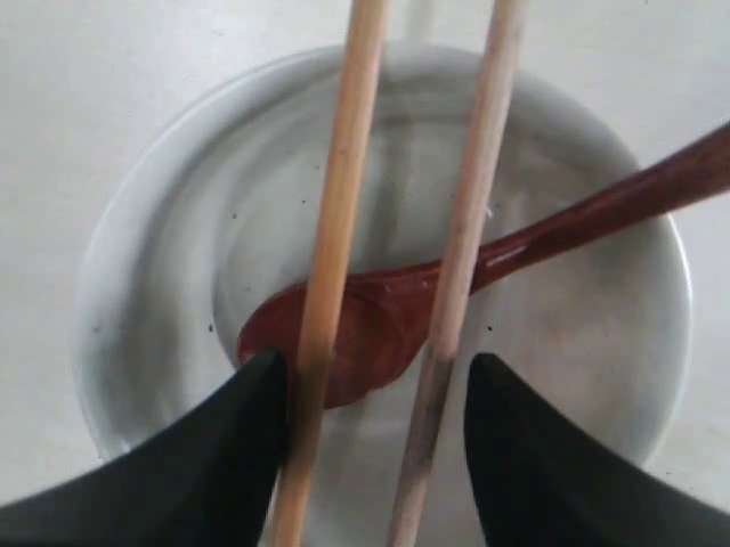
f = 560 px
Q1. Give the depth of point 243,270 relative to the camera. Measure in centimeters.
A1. That's 16.1 centimeters.

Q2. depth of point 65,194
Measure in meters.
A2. About 0.162 meters from the camera.

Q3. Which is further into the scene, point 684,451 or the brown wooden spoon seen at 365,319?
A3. Point 684,451, I'd say.

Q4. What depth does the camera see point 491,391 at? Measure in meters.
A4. The camera is 0.100 meters from point 491,391.

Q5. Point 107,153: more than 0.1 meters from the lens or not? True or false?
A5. true

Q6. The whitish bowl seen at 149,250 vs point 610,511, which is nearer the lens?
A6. Looks like point 610,511.

